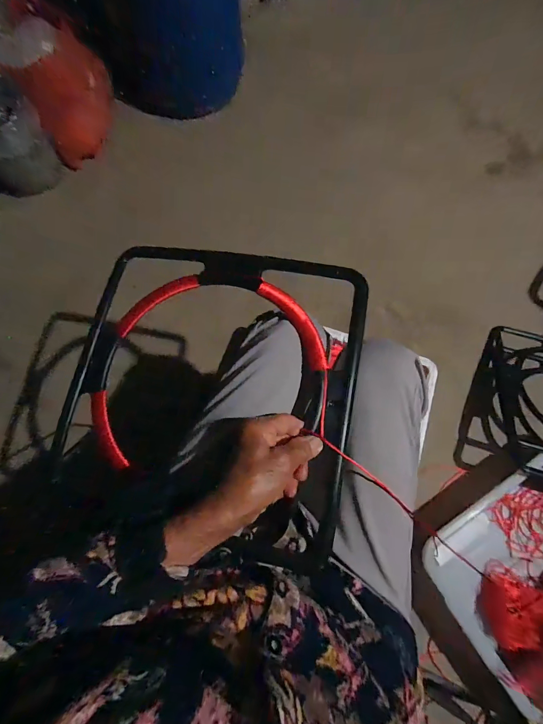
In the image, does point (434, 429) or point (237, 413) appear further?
point (434, 429)

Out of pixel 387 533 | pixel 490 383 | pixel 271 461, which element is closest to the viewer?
pixel 271 461

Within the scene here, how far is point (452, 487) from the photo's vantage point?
72.5 centimetres

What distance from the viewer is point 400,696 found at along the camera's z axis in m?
0.29

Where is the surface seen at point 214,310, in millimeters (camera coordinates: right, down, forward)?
(-147, -133, 864)

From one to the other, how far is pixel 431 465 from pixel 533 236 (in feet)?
2.39

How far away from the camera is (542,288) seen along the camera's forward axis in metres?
0.89

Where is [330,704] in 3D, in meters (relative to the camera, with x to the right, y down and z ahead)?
(0.039, 0.226, 0.224)

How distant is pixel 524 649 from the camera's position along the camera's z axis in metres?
0.61

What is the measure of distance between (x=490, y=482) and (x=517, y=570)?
0.17 metres

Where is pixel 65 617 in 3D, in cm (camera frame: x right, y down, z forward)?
(-15.2, 18.9, 25.0)

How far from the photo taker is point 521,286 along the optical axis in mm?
938

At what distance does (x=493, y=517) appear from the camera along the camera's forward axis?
0.70 m

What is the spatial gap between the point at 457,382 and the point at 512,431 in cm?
15.3

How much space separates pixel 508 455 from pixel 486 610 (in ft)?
0.99

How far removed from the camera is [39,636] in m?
0.24

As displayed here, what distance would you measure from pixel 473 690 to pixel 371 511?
58.7cm

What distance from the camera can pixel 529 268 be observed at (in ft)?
3.10

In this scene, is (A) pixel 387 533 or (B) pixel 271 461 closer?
(B) pixel 271 461

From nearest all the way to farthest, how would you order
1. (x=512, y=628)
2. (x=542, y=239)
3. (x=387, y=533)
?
(x=387, y=533) < (x=512, y=628) < (x=542, y=239)

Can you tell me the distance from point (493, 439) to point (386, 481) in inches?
20.66

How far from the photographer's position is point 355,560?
334 mm

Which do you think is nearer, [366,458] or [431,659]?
[366,458]
